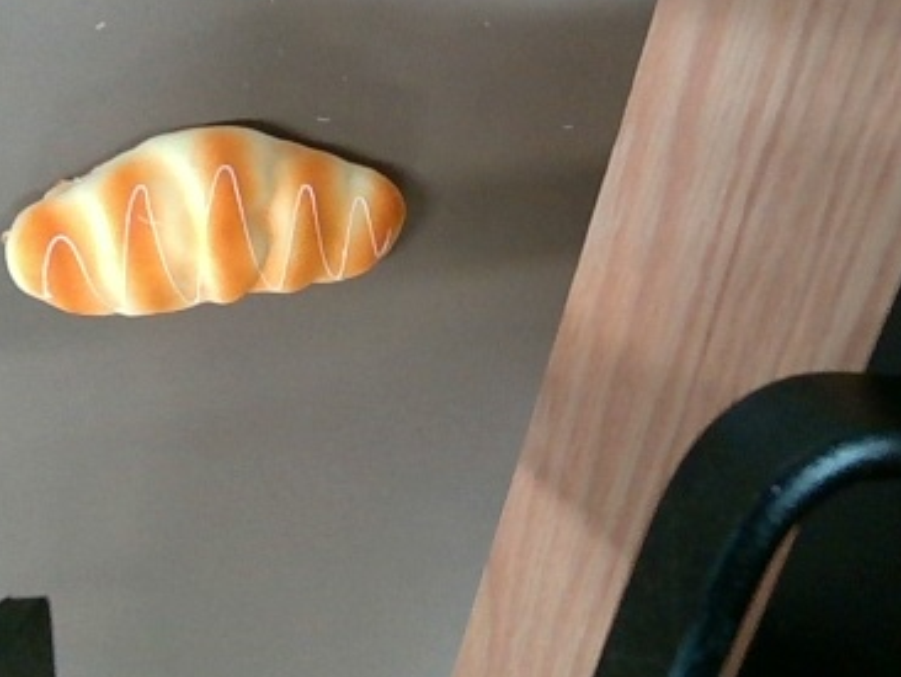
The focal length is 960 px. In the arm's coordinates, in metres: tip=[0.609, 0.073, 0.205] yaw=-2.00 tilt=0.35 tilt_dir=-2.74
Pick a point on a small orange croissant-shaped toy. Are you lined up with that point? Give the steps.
Small orange croissant-shaped toy: pixel (208, 220)
Going straight down, the gripper lands at: (223, 222)
Error right in the picture ≈ -0.005 m
Error up in the picture ≈ 0.001 m
Picture right, in the arm's axes = (cos(yaw), sin(yaw)) = (cos(-2.00), sin(-2.00)) = (-0.416, -0.909)
Picture up, in the arm's axes = (-sin(yaw), cos(yaw)) = (0.909, -0.416)
Move = error right · picture right + error up · picture up = -0.005 · (-0.416, -0.909) + 0.001 · (0.909, -0.416) = (0.003, 0.004) m
Goal = tip + move = (0.609, 0.073) + (0.003, 0.004) = (0.612, 0.077) m
Length of the move = √(0.003² + 0.004²) = 0.005 m
Lined up (within 0.02 m)? 0.005 < 0.02, so yes
